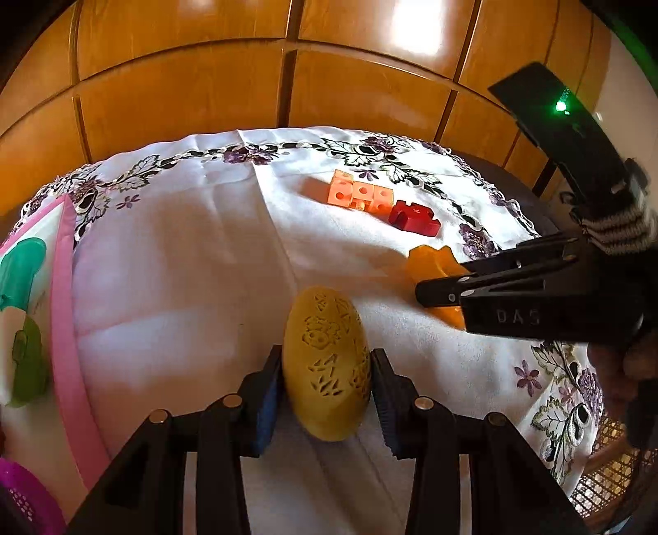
Q: In this photo, with respect to the yellow carved egg, does the orange block at (432, 259) appear left or right?
A: right
Q: If the gripper fingers can only open to 2.3 inches, is the yellow carved egg narrow enough to fit between them? Return a boolean.
A: true
Q: Given the location of the yellow carved egg at (325, 362), what camera-frame translation (left/right, up/down, forward/back) would bring the red notched block at (415, 217) to it? Roughly is fine.
A: 3 inches left, 4 inches down, 5 inches back
Q: Should the orange block at (432, 259) go down or up in the frame in order to reach the yellow carved egg?
A: down
Q: Which way does the yellow carved egg need to move relative to the camera to reach the orange block at (432, 259), farther or closer?
A: farther
